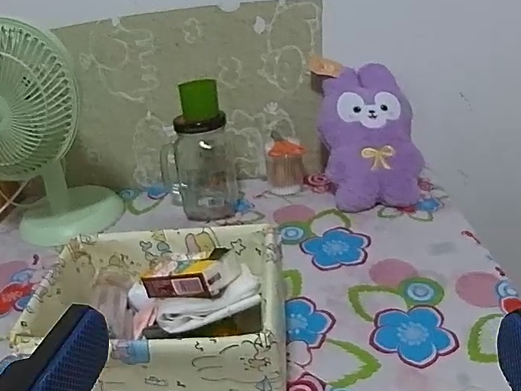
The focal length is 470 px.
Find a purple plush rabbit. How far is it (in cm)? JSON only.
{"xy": [372, 135], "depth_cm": 64.4}
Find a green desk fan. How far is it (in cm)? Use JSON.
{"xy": [9, 117], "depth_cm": 48.8}
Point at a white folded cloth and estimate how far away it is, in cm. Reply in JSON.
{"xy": [205, 303], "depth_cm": 35.8}
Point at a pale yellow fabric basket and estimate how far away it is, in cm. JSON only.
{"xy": [183, 378], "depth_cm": 29.6}
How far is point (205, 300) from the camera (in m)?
0.361
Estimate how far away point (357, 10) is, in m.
0.699
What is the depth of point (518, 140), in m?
0.799
